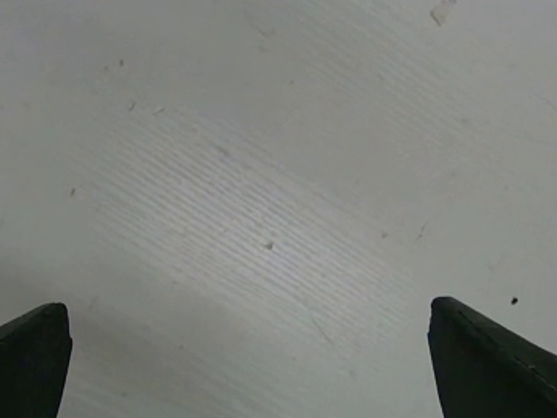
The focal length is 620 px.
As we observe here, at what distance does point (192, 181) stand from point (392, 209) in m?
0.095

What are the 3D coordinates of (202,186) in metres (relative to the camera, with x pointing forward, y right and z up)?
(0.272, -0.033, 0.010)

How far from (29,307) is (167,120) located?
0.097m

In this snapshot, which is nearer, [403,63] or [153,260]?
[153,260]

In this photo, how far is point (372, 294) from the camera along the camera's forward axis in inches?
11.39

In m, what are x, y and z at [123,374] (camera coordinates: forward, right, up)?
(0.257, -0.065, -0.070)

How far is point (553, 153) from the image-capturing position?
0.323m

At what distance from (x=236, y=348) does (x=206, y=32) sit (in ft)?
0.460

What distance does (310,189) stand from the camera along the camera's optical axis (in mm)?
285

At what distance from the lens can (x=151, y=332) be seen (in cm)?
26.1

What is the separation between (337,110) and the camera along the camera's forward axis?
29.2cm

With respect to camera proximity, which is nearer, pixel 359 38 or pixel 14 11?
pixel 14 11

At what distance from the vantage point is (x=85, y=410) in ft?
0.824

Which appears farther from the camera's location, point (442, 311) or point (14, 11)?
point (14, 11)

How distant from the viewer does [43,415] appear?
128mm

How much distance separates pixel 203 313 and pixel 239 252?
0.102 ft

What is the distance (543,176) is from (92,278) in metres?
0.227

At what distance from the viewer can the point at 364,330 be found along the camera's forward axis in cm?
28.7

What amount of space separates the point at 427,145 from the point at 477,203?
39mm

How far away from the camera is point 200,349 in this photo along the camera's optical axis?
266 millimetres

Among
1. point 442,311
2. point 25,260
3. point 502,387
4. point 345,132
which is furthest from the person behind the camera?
point 345,132

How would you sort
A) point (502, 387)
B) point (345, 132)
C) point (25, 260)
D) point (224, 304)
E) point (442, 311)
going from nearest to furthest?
point (502, 387) → point (442, 311) → point (25, 260) → point (224, 304) → point (345, 132)

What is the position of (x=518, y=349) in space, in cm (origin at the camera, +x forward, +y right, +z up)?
(10.6, 4.1, -2.4)
